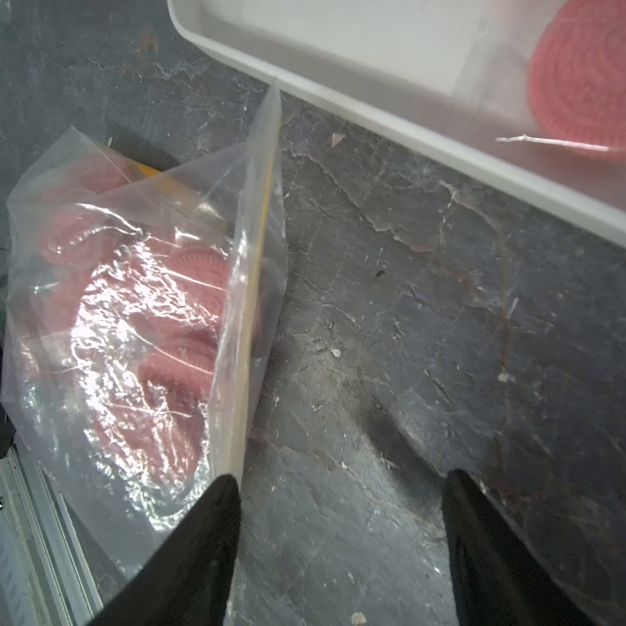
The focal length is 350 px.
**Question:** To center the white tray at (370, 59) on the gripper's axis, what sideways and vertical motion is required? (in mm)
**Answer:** 11 mm to the right, then 104 mm up

